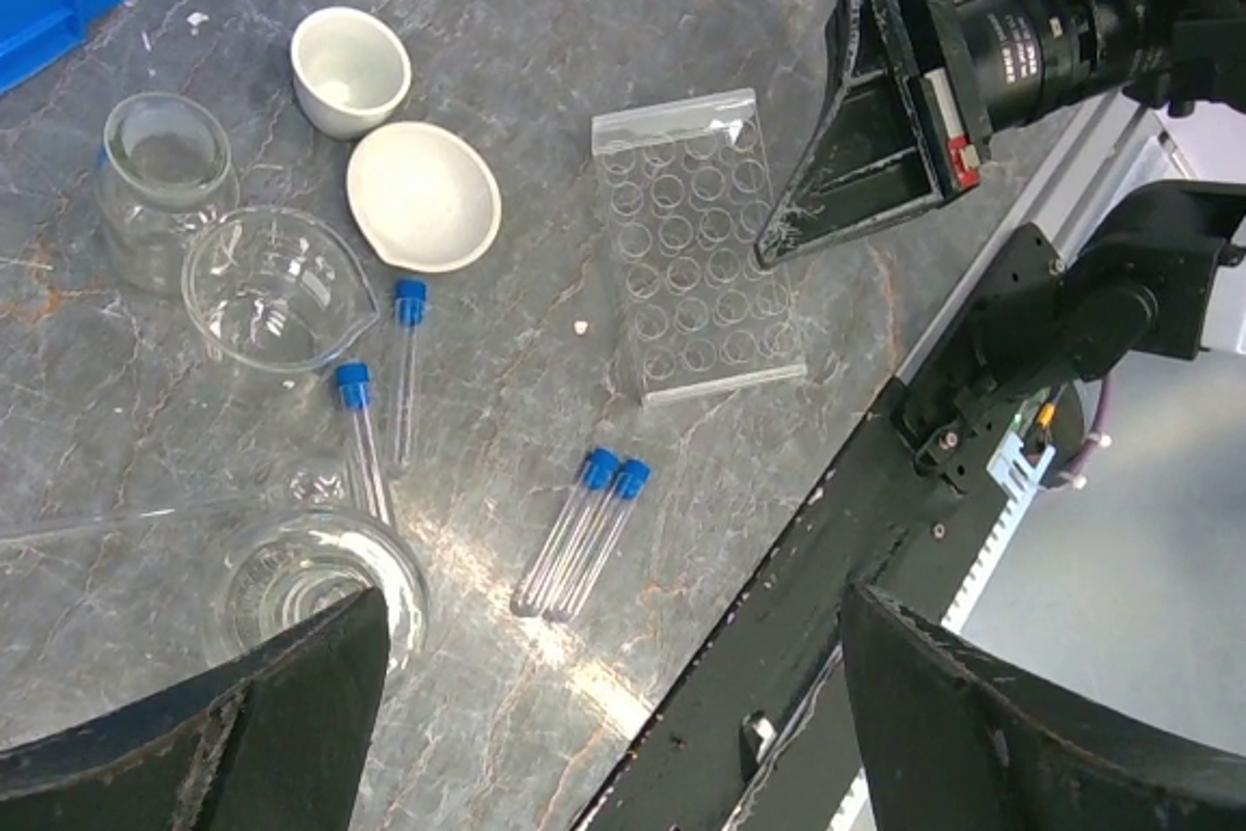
To look directly at the small white bowl-shaped dish at 424,193, should a person facing the camera head-on turn left or right?
=> Right.
Which vertical line of a 3x3 composition grid lies farther from the small white bowl-shaped dish at 424,193: right or left?
=> Right.
